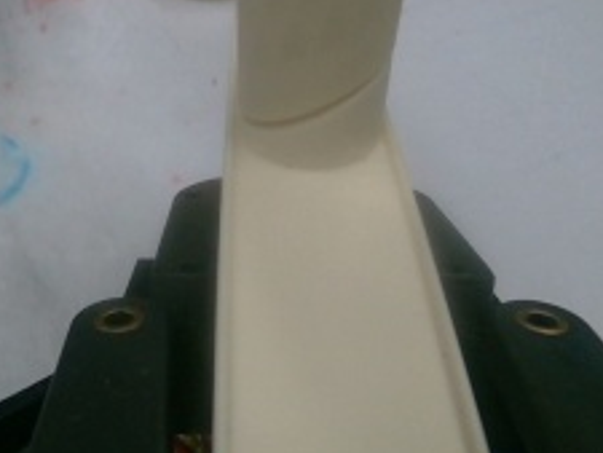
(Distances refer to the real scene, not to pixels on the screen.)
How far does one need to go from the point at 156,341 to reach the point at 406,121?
226 millimetres

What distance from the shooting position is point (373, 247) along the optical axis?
0.085 metres

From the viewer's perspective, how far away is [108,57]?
279mm

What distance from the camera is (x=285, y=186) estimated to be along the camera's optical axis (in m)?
0.092

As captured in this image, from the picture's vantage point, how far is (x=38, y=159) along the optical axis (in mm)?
237

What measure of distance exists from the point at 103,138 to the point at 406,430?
0.703 ft

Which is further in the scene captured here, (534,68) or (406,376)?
(534,68)

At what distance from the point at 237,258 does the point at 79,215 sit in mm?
161

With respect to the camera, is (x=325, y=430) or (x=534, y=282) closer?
(x=325, y=430)

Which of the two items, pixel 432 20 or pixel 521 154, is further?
pixel 432 20

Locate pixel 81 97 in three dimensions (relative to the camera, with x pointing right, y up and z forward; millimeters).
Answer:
(-102, 60, 260)

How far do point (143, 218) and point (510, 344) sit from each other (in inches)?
7.04

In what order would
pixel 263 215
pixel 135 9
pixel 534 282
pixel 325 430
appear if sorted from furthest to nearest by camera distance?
pixel 135 9 > pixel 534 282 > pixel 263 215 > pixel 325 430

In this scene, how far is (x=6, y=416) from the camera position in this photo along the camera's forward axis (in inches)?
2.58

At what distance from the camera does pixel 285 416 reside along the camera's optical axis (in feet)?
0.224

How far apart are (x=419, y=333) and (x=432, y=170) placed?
0.192 metres

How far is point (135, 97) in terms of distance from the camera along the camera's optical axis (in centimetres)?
26.4

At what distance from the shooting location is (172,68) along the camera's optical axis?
11.00 inches

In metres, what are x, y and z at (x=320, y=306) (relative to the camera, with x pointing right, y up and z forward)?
(0.002, -0.011, 0.079)

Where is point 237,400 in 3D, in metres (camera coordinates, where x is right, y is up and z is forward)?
(-0.008, -0.021, 0.069)

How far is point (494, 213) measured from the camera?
0.249 meters

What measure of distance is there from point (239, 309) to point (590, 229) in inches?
8.44

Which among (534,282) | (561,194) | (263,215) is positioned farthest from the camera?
(561,194)
